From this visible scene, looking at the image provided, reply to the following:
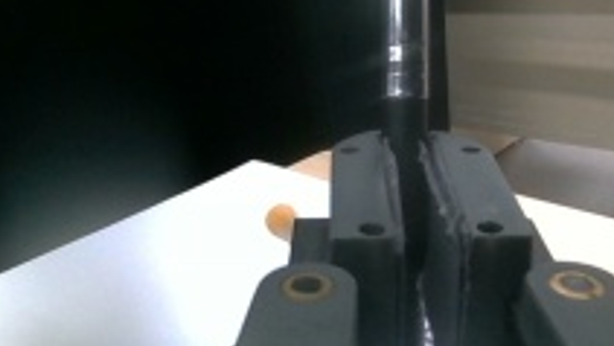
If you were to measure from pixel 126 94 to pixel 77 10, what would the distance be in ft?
0.636

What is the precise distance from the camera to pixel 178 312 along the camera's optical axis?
0.426 meters

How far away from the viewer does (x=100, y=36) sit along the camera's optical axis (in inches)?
51.29

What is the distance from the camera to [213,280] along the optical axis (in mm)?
456

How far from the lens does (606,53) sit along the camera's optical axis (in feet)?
4.610

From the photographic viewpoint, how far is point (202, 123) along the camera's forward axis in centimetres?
147.8

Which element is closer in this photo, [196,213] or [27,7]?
[196,213]

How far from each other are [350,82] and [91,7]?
1.964 feet

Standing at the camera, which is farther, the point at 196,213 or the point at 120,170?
the point at 120,170

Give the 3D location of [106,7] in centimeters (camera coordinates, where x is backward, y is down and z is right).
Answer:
(-130.5, -33.9, -40.6)

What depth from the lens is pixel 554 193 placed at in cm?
179.7

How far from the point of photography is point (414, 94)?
85mm

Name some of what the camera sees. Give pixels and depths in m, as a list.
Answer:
- shaft (405, 4): 0.085 m

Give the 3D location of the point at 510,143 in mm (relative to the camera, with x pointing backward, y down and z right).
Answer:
(-2114, -100, 698)

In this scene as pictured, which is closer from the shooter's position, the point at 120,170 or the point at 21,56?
the point at 21,56

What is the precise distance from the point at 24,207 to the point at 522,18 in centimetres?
120.3

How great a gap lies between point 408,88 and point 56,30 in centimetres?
129.0

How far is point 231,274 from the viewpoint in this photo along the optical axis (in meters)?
0.461
